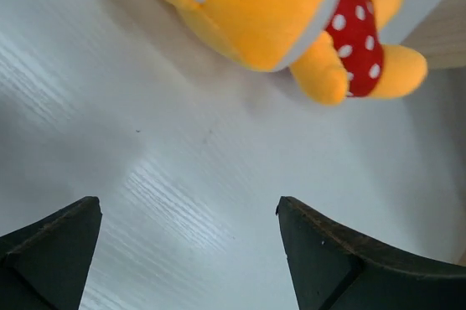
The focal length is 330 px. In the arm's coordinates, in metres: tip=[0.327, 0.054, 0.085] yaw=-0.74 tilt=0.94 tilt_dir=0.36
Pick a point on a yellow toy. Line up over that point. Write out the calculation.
Yellow toy: pixel (302, 16)
Where the gripper would land: (133, 184)
Offset right in the picture ≈ 0.051 m
Offset up in the picture ≈ 0.085 m
Picture right, in the arm's axes = (cos(yaw), sin(yaw)) = (cos(-0.74), sin(-0.74)) = (0.738, -0.674)
Picture up, in the arm's axes = (-sin(yaw), cos(yaw)) = (0.674, 0.738)
Move = offset right × picture right + offset up × picture up = 0.051 × (0.738, -0.674) + 0.085 × (0.674, 0.738) = (0.095, 0.028) m
Target = tip + move = (0.327, 0.054) + (0.095, 0.028) = (0.422, 0.082) m
Length of the move = √(0.095² + 0.028²) = 0.099 m
Already lined up (within 0.02 m)? 0.099 ≥ 0.02, so no
